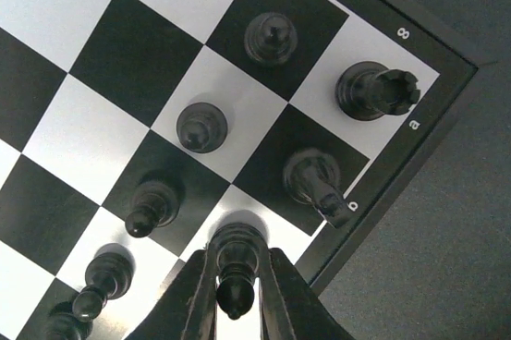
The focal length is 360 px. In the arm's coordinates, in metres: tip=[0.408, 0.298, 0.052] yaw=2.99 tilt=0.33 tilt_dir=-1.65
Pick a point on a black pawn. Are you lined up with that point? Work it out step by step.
Black pawn: at (271, 34)
Spot straight below the gripper: (237, 267)
Error right in the image: about 0.008 m
Error up in the image: about 0.060 m
Image right, in the arm's axes = (cos(yaw), sin(yaw)) = (cos(2.99), sin(2.99)) = (-0.989, 0.151)
Image up, in the arm's axes = (-sin(yaw), cos(yaw)) = (-0.151, -0.989)
Move = error right * image right + error up * image up = 0.008 * (-0.989, 0.151) + 0.060 * (-0.151, -0.989) = (-0.017, -0.058) m
Target = tip + move = (0.408, 0.298) + (-0.017, -0.058) = (0.391, 0.240) m
Distance to move = sqrt((-0.017)^2 + (-0.058)^2) = 0.060 m
Lined up (within 0.02 m)? 0.060 >= 0.02, so no
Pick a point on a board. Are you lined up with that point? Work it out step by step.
Board: at (81, 30)
Spot straight below the gripper: (237, 267)
Error right in the image: about -0.050 m
Error up in the image: about 0.066 m
Image right, in the arm's axes = (cos(yaw), sin(yaw)) = (cos(2.99), sin(2.99)) = (-0.989, 0.151)
Image up, in the arm's axes = (-sin(yaw), cos(yaw)) = (-0.151, -0.989)
Move = error right * image right + error up * image up = -0.050 * (-0.989, 0.151) + 0.066 * (-0.151, -0.989) = (0.039, -0.073) m
Target = tip + move = (0.408, 0.298) + (0.039, -0.073) = (0.447, 0.225) m
Distance to move = sqrt(0.039^2 + (-0.073)^2) = 0.083 m
Lined up (within 0.02 m)? 0.083 >= 0.02, so no
